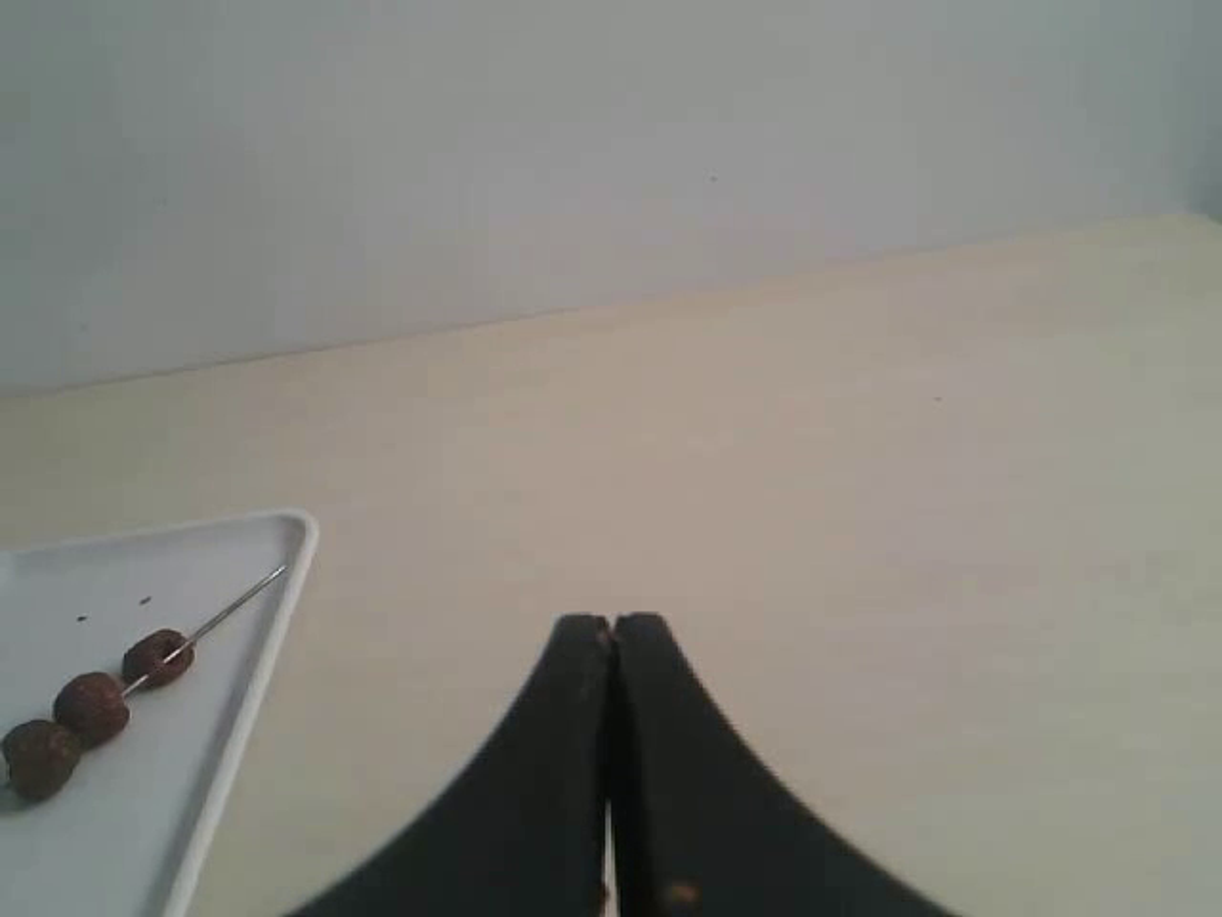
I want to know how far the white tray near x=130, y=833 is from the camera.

34.5 cm

